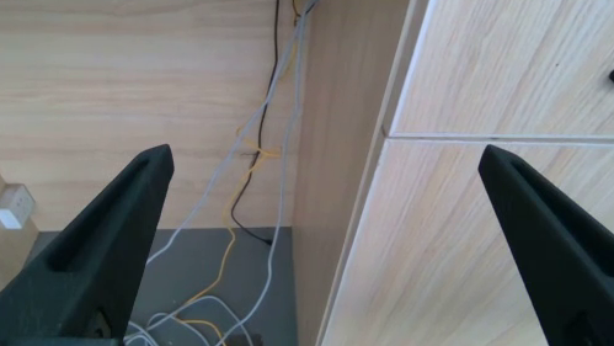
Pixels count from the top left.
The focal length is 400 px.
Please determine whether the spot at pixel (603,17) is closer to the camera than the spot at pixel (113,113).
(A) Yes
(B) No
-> A
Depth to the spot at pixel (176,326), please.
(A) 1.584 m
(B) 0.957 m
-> B
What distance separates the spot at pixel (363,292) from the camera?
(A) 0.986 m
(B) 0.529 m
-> B
